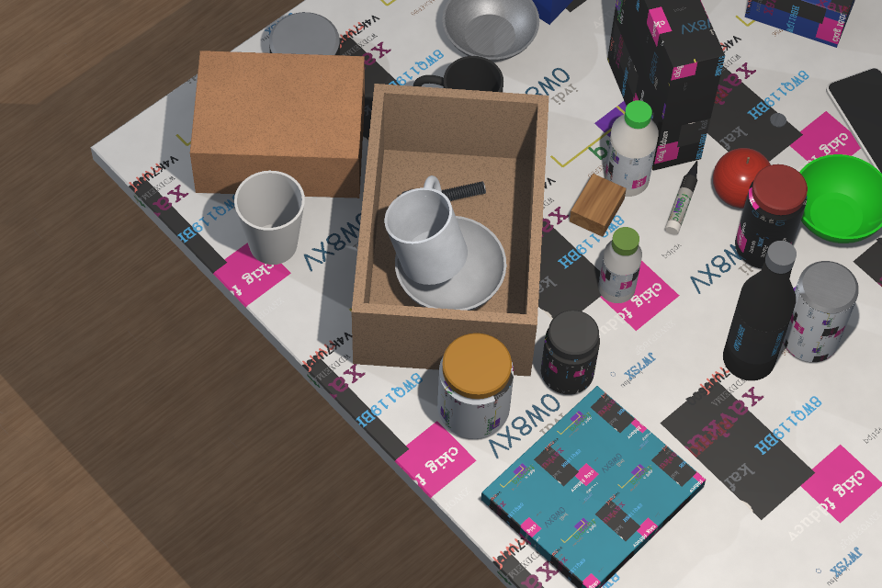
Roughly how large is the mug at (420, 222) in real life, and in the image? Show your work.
Real size ≈ 10.8 cm
Edges: (407, 191), (445, 280)
Apparent size = √((445 - 407)² + (280 - 191)²) = 97 px
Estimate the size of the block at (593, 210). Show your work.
Real size ≈ 6.3 cm
Edges: (584, 228), (610, 182)
Apparent size = √((610 - 584)² + (228 - 182)²) = 53 px
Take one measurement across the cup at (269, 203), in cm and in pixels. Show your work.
Real size ≈ 10.9 cm
Edges: (269, 171), (269, 264)
Apparent size = 264 - 171 = 93 px
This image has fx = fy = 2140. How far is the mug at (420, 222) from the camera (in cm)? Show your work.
Distance = focal length · real size / apparent size = 2140 · 10.8 / 97 = 238.3 cm
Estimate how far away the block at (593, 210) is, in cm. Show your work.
Distance = focal length · real size / apparent size = 2140 · 6.3 / 53 = 254.4 cm
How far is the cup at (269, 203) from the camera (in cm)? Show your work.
Distance = focal length · real size / apparent size = 2140 · 10.9 / 93 = 250.8 cm
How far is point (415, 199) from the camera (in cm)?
240.5
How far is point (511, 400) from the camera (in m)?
2.39
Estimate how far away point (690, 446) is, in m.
2.37
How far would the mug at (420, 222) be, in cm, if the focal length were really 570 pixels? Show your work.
Distance = focal length · real size / apparent size = 570 · 10.8 / 97 = 63.5 cm
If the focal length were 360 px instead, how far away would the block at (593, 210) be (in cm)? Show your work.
Distance = focal length · real size / apparent size = 360 · 6.3 / 53 = 42.8 cm
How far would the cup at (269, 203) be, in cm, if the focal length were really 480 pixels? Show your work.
Distance = focal length · real size / apparent size = 480 · 10.9 / 93 = 56.3 cm
